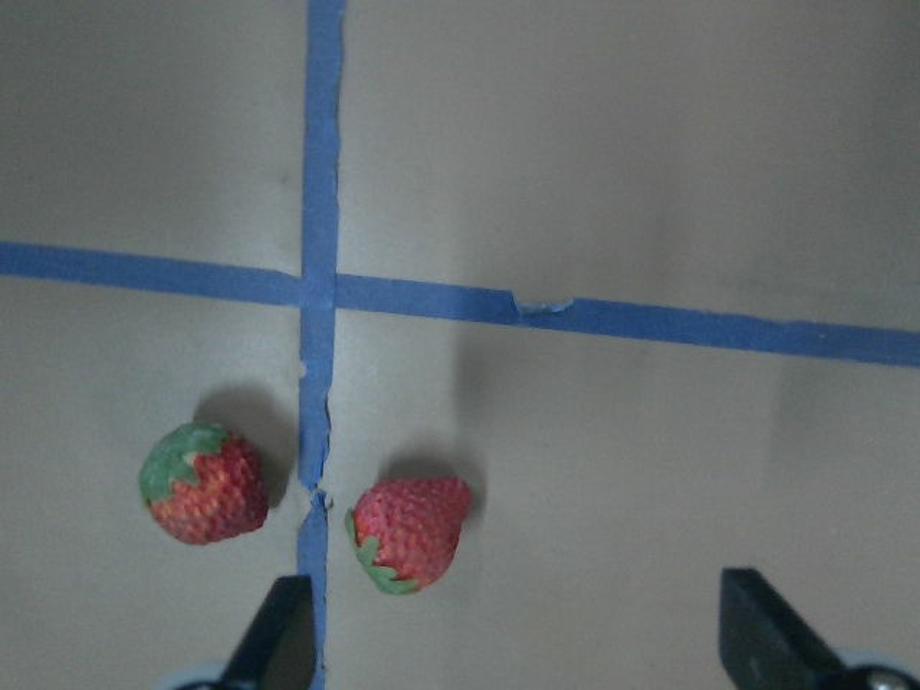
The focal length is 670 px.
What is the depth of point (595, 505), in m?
0.199
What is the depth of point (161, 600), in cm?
22.1
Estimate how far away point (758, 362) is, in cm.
18.1
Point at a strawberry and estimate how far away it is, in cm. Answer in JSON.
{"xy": [203, 489], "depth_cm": 17.4}
